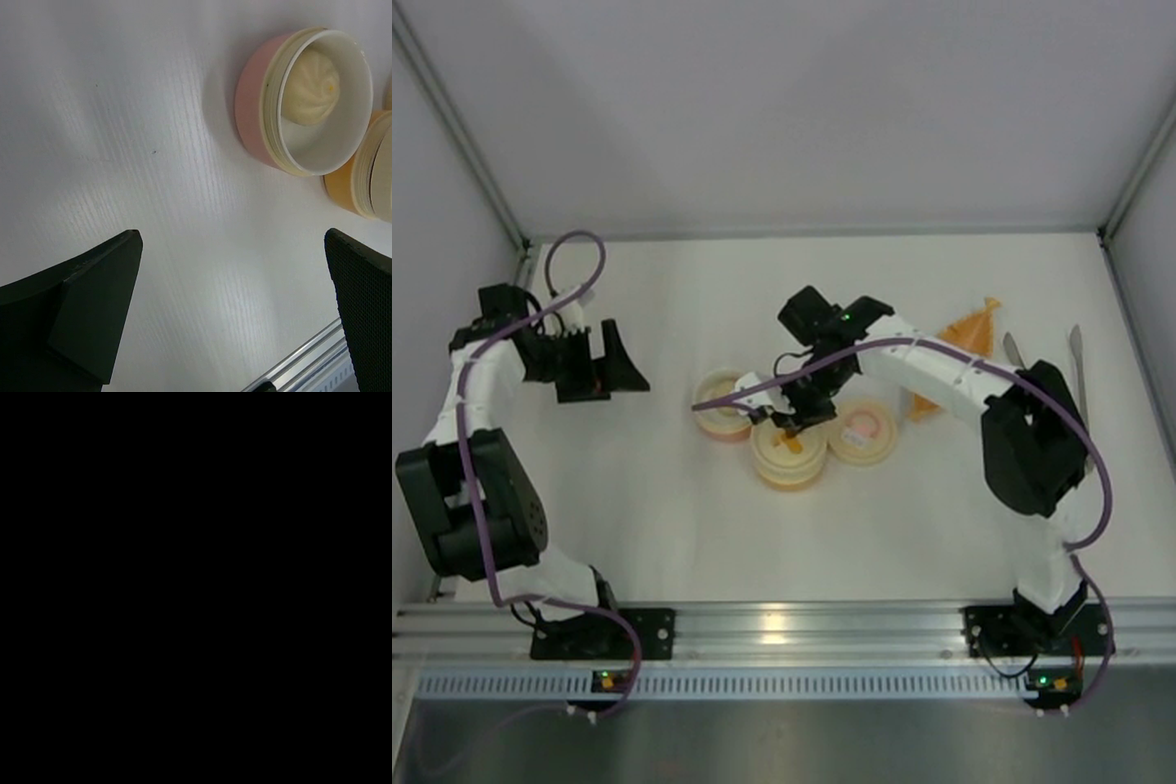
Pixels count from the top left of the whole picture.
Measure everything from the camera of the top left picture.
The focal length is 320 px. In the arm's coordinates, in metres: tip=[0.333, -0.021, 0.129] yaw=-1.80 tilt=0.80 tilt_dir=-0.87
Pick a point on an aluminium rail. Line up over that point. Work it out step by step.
Aluminium rail: pixel (330, 359)
Going straight down, the gripper lands at: (152, 189)
Offset right in the picture ≈ 0.249 m
Offset up in the picture ≈ -0.287 m
Picture right, in the arm's axes = (cos(yaw), sin(yaw)) = (cos(-1.80), sin(-1.80)) = (-0.227, -0.974)
Picture up, in the arm's axes = (-sin(yaw), cos(yaw)) = (0.974, -0.227)
Move = offset right · picture right + offset up · picture up = 0.249 · (-0.227, -0.974) + (-0.287) · (0.974, -0.227) = (-0.336, -0.177) m
Target = tip + move = (0.333, -0.021) + (-0.336, -0.177) = (-0.003, -0.198) m
Distance to move = √((-0.336)² + (-0.177)²) = 0.380 m
Lined up to begin with (within 0.02 m)? 0.380 ≥ 0.02, so no
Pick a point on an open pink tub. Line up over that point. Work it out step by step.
Open pink tub: pixel (248, 98)
Going straight down, the gripper lands at: (152, 189)
Offset right in the picture ≈ 0.069 m
Offset up in the picture ≈ 0.068 m
Picture right, in the arm's axes = (cos(yaw), sin(yaw)) = (cos(-1.80), sin(-1.80)) = (-0.227, -0.974)
Picture up, in the arm's axes = (-sin(yaw), cos(yaw)) = (0.974, -0.227)
Move = offset right · picture right + offset up · picture up = 0.069 · (-0.227, -0.974) + 0.068 · (0.974, -0.227) = (0.051, -0.083) m
Target = tip + move = (0.333, -0.021) + (0.051, -0.083) = (0.384, -0.104) m
Distance to move = √(0.051² + (-0.083)²) = 0.097 m
Lined up to begin with (within 0.02 m)? 0.097 ≥ 0.02, so no
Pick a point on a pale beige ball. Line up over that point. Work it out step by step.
Pale beige ball: pixel (310, 78)
Going straight down, the gripper lands at: (152, 189)
Offset right in the picture ≈ 0.111 m
Offset up in the picture ≈ 0.082 m
Picture right, in the arm's axes = (cos(yaw), sin(yaw)) = (cos(-1.80), sin(-1.80)) = (-0.227, -0.974)
Picture up, in the arm's axes = (-sin(yaw), cos(yaw)) = (0.974, -0.227)
Move = offset right · picture right + offset up · picture up = 0.111 · (-0.227, -0.974) + 0.082 · (0.974, -0.227) = (0.055, -0.127) m
Target = tip + move = (0.333, -0.021) + (0.055, -0.127) = (0.388, -0.148) m
Distance to move = √(0.055² + (-0.127)²) = 0.138 m
Lined up to begin with (within 0.02 m)? 0.138 ≥ 0.02, so no
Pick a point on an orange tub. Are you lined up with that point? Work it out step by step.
Orange tub: pixel (346, 186)
Going straight down, the gripper lands at: (152, 189)
Offset right in the picture ≈ 0.187 m
Offset up in the picture ≈ -0.015 m
Picture right, in the arm's axes = (cos(yaw), sin(yaw)) = (cos(-1.80), sin(-1.80)) = (-0.227, -0.974)
Picture up, in the arm's axes = (-sin(yaw), cos(yaw)) = (0.974, -0.227)
Move = offset right · picture right + offset up · picture up = 0.187 · (-0.227, -0.974) + (-0.015) · (0.974, -0.227) = (-0.057, -0.179) m
Target = tip + move = (0.333, -0.021) + (-0.057, -0.179) = (0.276, -0.200) m
Distance to move = √((-0.057)² + (-0.179)²) = 0.188 m
Lined up (within 0.02 m)? 0.188 ≥ 0.02, so no
